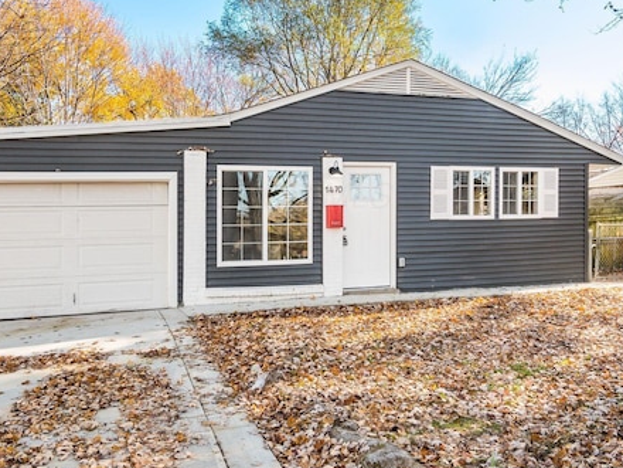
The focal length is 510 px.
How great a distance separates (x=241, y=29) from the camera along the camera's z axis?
19.4 m

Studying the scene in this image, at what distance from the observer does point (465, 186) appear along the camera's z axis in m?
9.51

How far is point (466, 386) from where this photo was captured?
4.50 meters

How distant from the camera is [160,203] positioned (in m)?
7.88

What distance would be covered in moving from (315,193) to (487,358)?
162 inches

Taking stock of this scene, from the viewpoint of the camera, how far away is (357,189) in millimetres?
8897

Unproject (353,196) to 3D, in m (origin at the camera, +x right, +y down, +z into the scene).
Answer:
(0.72, -0.66, 8.87)

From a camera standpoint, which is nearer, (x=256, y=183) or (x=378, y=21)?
(x=256, y=183)

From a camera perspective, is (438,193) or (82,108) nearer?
(438,193)

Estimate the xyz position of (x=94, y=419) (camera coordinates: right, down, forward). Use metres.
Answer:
(-1.63, 1.37, 3.92)

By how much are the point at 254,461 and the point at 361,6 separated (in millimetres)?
18946

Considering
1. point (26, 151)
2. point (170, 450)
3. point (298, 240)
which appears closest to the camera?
point (170, 450)

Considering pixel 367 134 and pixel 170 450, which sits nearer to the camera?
pixel 170 450

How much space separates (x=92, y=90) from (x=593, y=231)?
15307 mm

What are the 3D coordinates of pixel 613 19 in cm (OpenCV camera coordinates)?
(234, -167, 390)

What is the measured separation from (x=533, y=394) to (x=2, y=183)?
7055 millimetres

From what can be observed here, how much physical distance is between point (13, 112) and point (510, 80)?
18716 millimetres

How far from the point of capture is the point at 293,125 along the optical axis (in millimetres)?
8372

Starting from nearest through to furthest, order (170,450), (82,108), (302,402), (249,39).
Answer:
(170,450), (302,402), (82,108), (249,39)

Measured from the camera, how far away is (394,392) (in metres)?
4.35

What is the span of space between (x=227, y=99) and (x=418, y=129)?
13.6 m

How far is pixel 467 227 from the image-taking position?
951 centimetres

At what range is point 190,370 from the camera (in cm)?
507
